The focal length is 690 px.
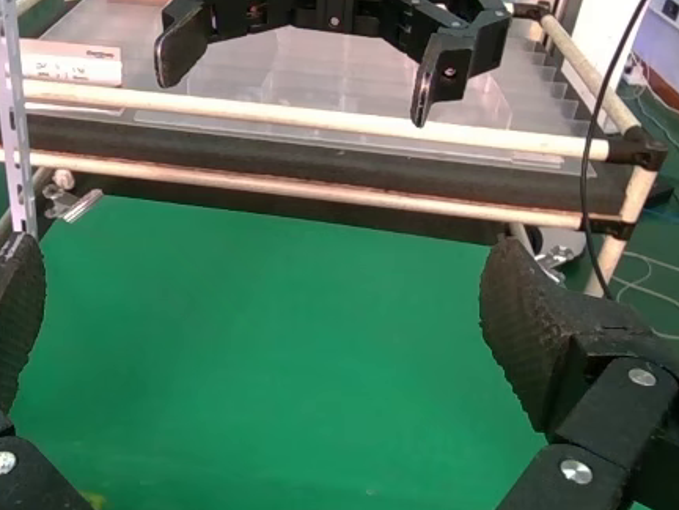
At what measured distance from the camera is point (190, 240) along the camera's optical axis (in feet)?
2.447

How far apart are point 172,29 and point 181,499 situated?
1.181 feet

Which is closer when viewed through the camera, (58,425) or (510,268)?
(510,268)

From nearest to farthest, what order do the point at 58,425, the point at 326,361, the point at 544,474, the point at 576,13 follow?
1. the point at 544,474
2. the point at 58,425
3. the point at 326,361
4. the point at 576,13

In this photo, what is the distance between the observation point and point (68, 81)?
972mm

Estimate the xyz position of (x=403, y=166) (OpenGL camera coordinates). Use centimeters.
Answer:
(8.5, 12.5, -97.4)

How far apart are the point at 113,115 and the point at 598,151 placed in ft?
2.216

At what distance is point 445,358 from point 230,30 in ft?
1.425

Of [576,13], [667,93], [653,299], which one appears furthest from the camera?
[667,93]

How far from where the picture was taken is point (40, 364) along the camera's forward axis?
1.889ft

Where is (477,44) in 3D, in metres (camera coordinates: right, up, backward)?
(0.052, 0.082, -0.273)

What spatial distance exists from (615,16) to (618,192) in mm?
819

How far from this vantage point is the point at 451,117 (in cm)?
109.1

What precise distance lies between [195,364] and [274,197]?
40.7 centimetres

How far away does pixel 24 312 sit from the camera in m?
0.131

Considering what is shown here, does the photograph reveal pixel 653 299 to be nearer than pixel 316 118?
No

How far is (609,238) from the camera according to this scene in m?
1.046

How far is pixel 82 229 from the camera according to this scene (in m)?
0.732

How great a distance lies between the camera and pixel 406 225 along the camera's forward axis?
3.353ft

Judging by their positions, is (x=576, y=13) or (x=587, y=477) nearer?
(x=587, y=477)

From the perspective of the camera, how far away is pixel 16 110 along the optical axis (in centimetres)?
63.9

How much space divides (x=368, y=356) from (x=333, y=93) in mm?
534

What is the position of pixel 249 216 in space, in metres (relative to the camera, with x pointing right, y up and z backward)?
(-0.108, 0.046, -0.799)
